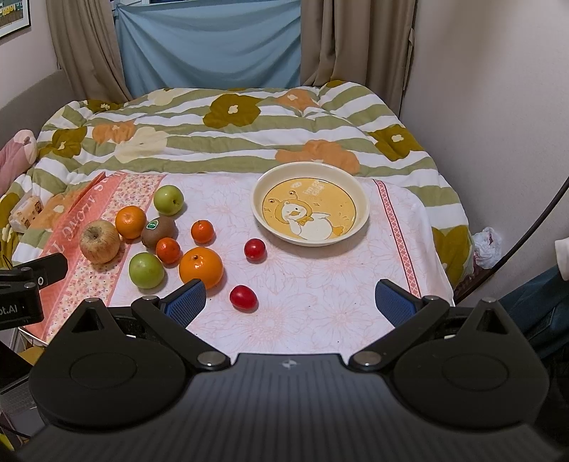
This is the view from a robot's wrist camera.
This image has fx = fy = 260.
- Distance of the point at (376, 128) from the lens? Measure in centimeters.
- Roughly 107 cm.
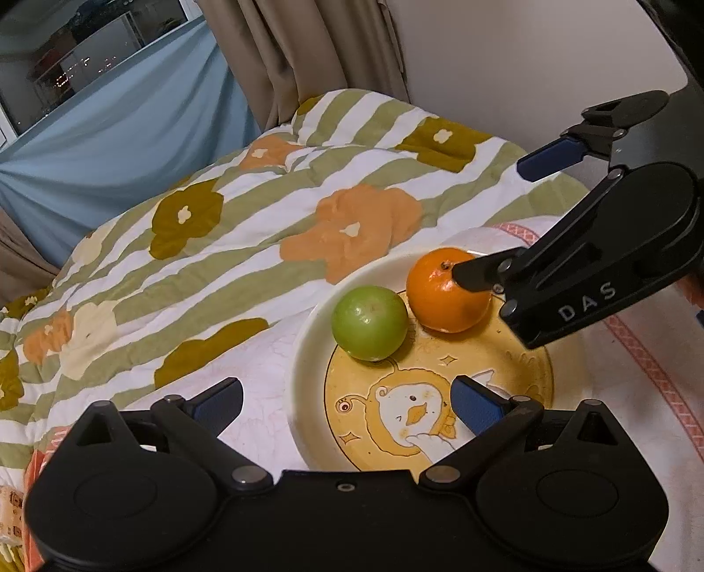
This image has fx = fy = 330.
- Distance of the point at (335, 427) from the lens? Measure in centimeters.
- Roughly 22 cm.
